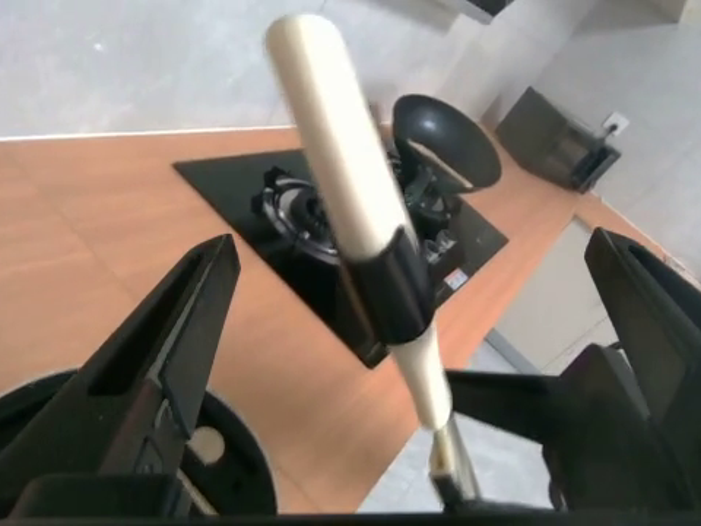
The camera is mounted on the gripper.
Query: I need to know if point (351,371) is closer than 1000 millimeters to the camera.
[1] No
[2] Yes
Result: 2
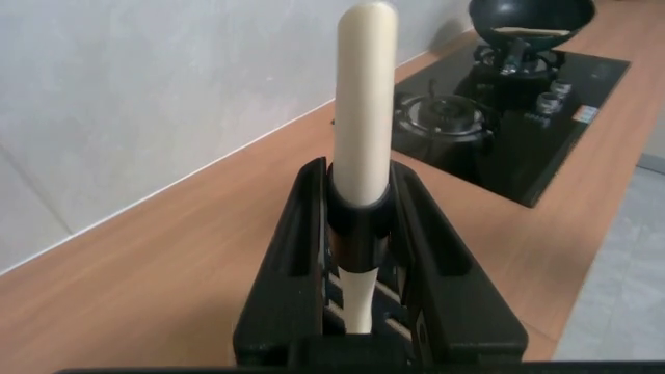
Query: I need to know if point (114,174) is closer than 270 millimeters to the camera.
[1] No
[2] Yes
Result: 1
